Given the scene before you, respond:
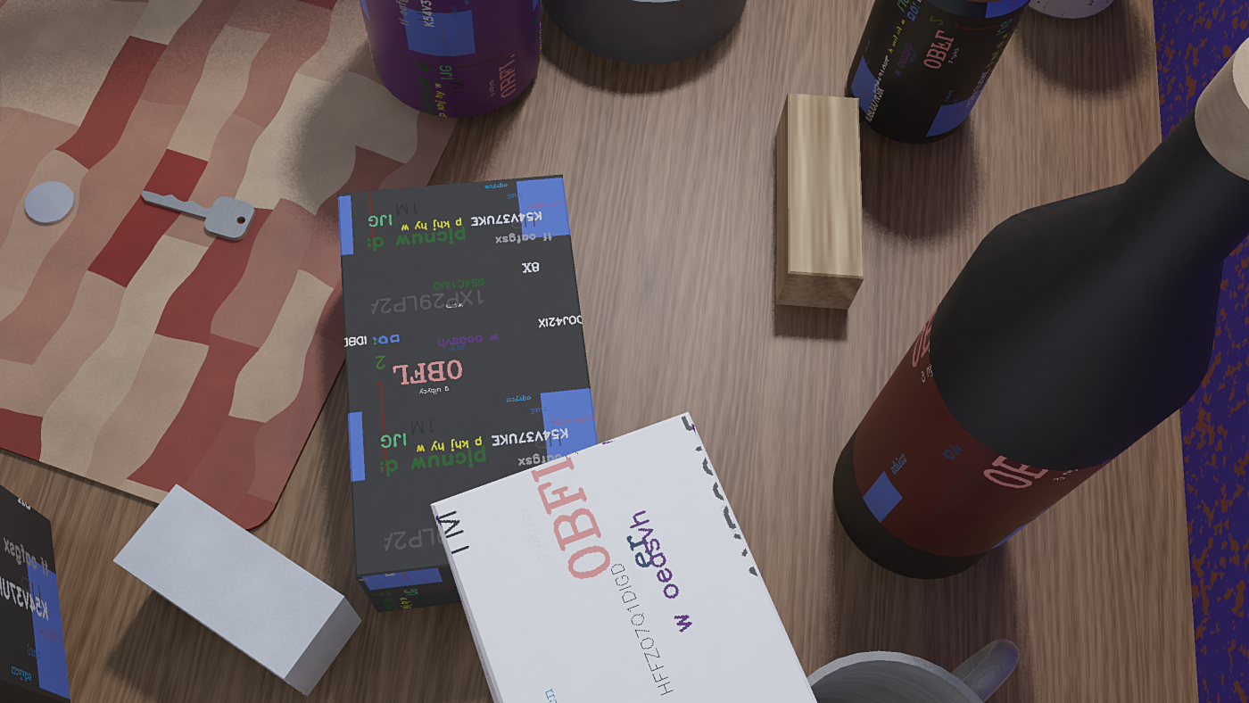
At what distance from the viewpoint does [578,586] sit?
24.6cm

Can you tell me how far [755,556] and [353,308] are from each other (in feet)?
0.65

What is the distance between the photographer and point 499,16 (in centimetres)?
53.6

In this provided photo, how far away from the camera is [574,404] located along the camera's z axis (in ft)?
1.56

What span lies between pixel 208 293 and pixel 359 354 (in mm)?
118

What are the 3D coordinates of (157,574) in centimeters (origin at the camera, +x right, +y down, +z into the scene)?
(-17.5, 8.3, 45.7)

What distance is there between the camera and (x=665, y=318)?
56.6 cm

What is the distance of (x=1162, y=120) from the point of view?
0.62 meters

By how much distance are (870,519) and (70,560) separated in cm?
33.0

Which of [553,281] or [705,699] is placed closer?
[705,699]

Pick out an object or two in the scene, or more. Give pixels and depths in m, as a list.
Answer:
- box (453, 362): 0.479 m
- block (818, 202): 0.557 m

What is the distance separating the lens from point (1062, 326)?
0.34 meters

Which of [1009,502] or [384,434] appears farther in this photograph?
[384,434]

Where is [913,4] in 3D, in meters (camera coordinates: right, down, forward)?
(0.124, -0.149, 0.526)

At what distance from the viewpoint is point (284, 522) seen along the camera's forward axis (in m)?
0.52

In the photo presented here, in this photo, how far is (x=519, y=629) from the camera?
24.2 cm

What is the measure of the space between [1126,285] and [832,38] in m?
0.35

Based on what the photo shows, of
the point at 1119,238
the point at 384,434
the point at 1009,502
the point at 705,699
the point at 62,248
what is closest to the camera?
the point at 705,699
